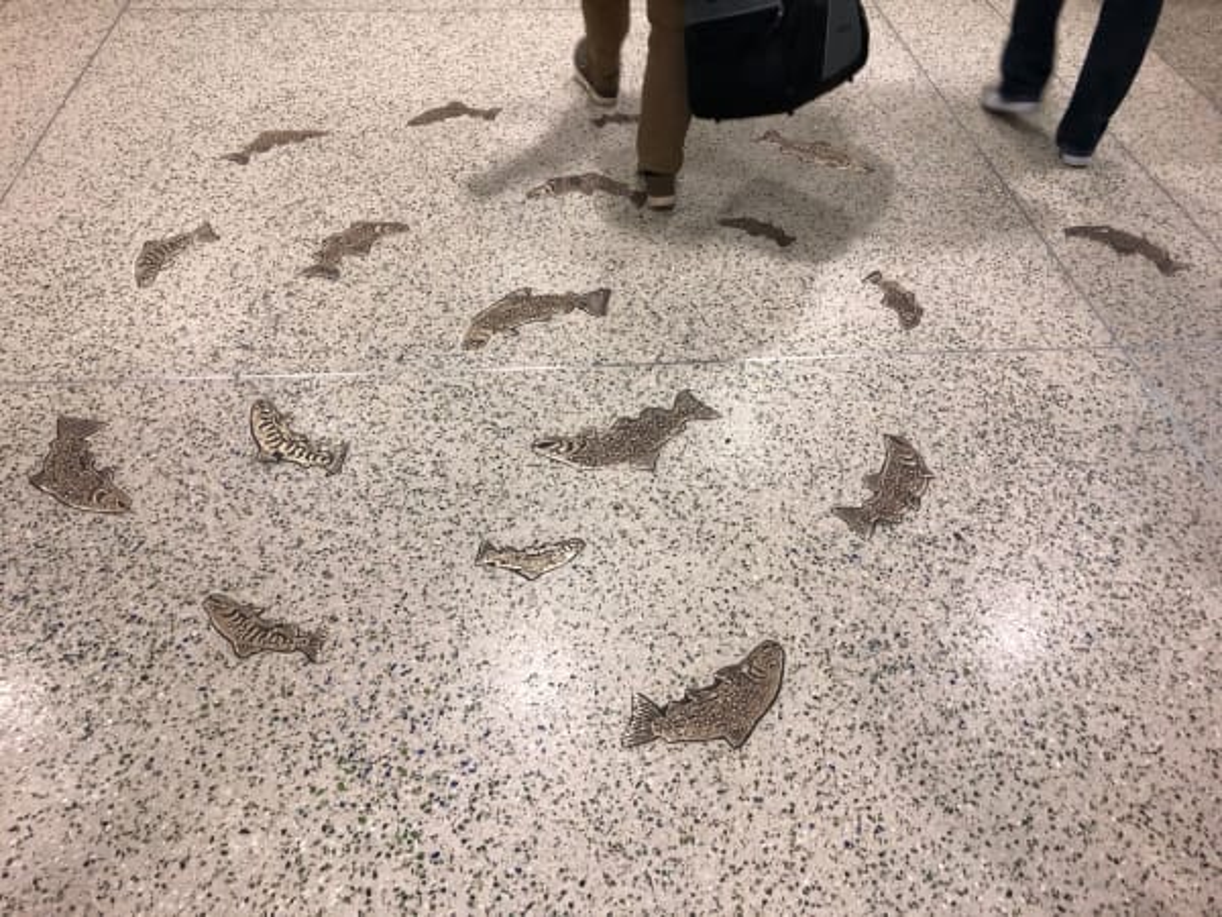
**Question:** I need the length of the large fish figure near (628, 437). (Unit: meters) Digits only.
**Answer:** 0.38

